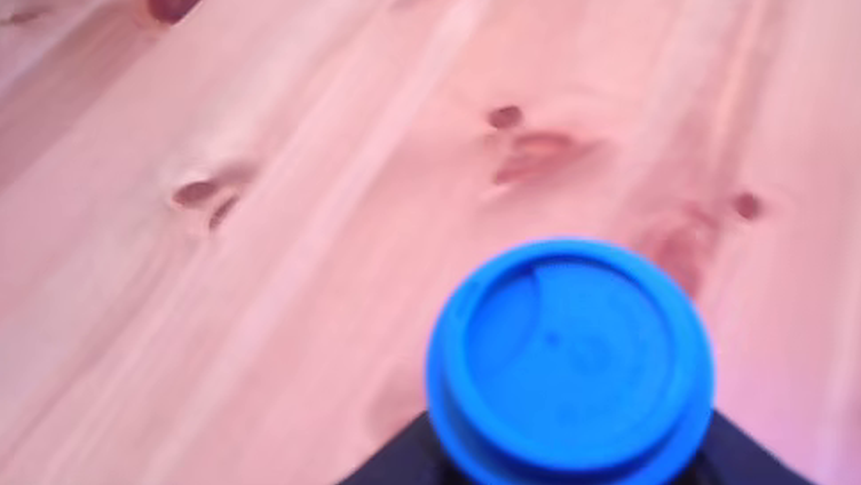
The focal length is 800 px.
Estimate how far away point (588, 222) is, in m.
0.307
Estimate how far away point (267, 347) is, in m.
0.278
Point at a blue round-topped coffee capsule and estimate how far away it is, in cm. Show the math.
Location: (570, 377)
Edges: (463, 472), (677, 285)
Size in the image = √((677 − 463)² + (472 − 285)²) = 284 px
Actual size ≈ 3.5 cm
Distance = focal length × actual size / size in the image = 800 × 3.5 / 284 = 9.9 cm
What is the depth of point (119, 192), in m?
0.325
